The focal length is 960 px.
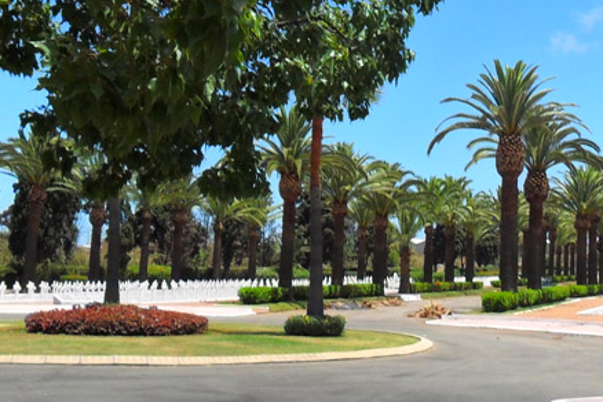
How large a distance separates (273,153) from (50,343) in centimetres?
2542

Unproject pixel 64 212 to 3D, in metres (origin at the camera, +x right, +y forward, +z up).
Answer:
(-16.10, 68.34, -0.75)

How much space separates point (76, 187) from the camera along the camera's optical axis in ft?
177

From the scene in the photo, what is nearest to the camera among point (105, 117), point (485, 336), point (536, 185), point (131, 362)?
point (105, 117)

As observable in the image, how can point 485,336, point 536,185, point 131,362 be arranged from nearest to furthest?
point 131,362
point 485,336
point 536,185

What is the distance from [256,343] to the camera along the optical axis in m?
21.6

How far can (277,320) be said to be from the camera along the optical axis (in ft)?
113

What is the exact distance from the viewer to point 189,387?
14710mm

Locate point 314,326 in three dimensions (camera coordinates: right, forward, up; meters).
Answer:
(0.37, 24.88, -3.22)

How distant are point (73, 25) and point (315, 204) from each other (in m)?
22.4

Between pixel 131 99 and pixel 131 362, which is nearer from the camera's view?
pixel 131 99

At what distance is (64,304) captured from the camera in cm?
4169

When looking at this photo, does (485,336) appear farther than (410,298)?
No

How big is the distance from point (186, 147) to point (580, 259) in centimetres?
6511

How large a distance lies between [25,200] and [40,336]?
43830 millimetres

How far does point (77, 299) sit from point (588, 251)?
3650 centimetres

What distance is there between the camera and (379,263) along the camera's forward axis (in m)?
55.9

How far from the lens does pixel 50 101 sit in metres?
5.85

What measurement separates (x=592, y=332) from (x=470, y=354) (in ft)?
29.7

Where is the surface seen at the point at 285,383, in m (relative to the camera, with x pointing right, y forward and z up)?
(-0.23, 15.45, -2.88)

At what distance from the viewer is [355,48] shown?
8883mm

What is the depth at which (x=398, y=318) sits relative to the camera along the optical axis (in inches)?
1426
